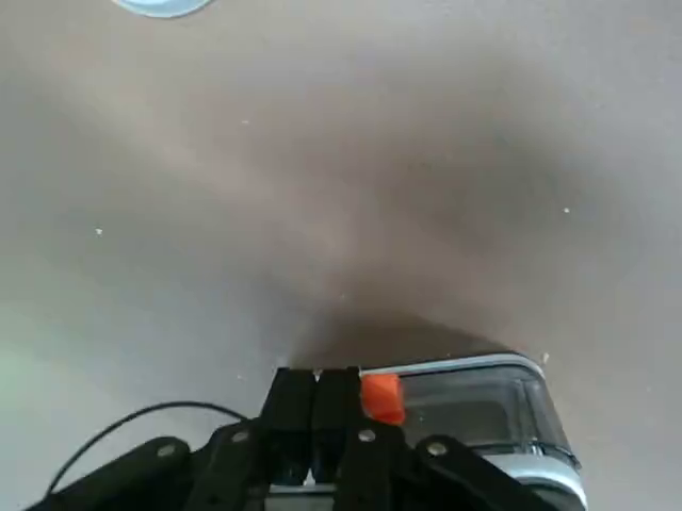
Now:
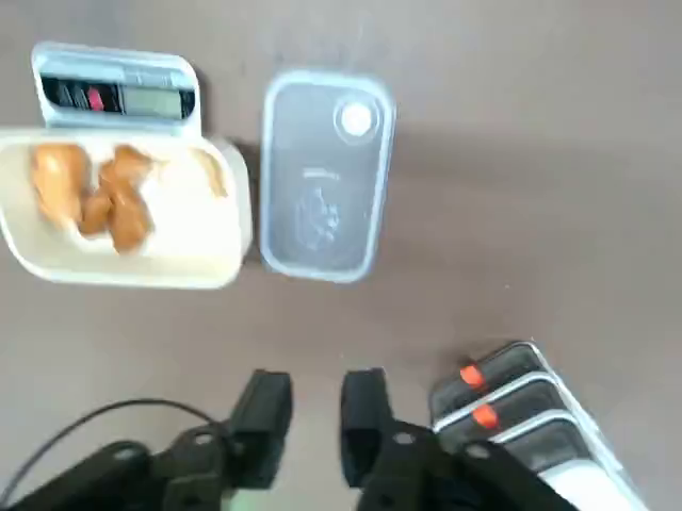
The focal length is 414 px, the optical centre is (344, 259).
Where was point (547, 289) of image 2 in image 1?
[658, 254]
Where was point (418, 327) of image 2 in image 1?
[298, 229]
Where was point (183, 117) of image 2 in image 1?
out of view
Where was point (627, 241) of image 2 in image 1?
out of view
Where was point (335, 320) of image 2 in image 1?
[91, 130]
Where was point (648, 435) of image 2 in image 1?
out of view
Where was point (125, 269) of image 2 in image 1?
out of view
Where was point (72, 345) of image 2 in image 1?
out of view
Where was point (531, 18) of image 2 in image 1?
out of view
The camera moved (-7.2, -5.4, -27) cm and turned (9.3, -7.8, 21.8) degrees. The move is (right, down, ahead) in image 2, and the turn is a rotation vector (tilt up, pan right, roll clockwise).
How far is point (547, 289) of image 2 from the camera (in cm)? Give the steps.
Same point in image 1: (658, 254)
Lens distortion: small
With the camera's turn undone = (658, 254) rotated by (-9.3, 7.8, -21.8) degrees = (736, 182)
Disparity in x = 736 − 547 = 189 px
Pixels from centre = 736 − 344 = 392 px
Depth = (focal length × move right − pixels from centre × move ahead) / disparity = (414 × (-7.2) − 392 × (-27)) / 189 = (-2980.8 − (-10584)) / 189 = 7603.2 / 189 = 40.2 cm
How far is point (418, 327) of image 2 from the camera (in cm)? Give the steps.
Same point in image 1: (298, 229)
Lens distortion: small
With the camera's turn undone = (298, 229) rotated by (-9.3, 7.8, -21.8) degrees = (358, 303)
Disparity in x = 358 − 418 = -60 px
Pixels from centre = 358 − 344 = 14 px
Depth = (focal length × move right − pixels from centre × move ahead) / disparity = (414 × (-7.2) − 14 × (-27)) / (-60) = (-2980.8 − (-378)) / (-60) = -2602.8 / (-60) = 43.4 cm
